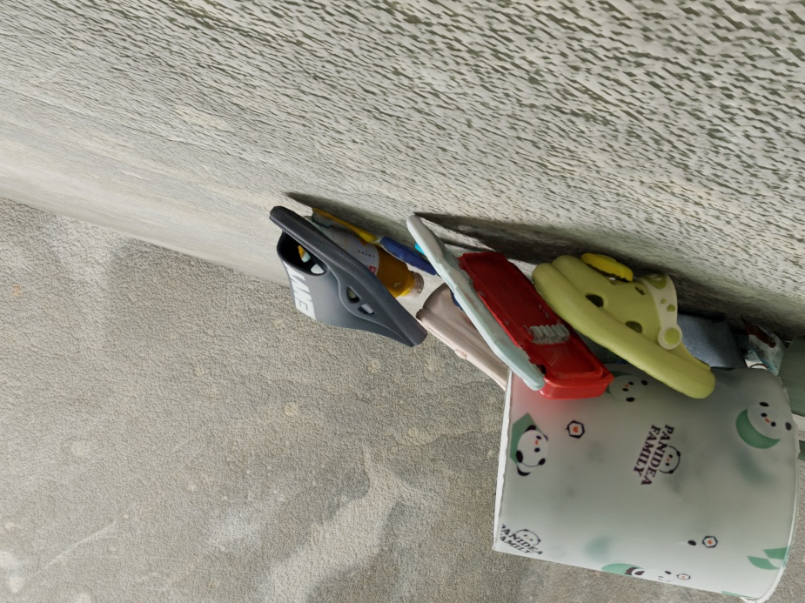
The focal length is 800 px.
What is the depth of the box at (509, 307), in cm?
71.5
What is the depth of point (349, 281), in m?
0.85
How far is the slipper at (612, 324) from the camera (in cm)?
68.5
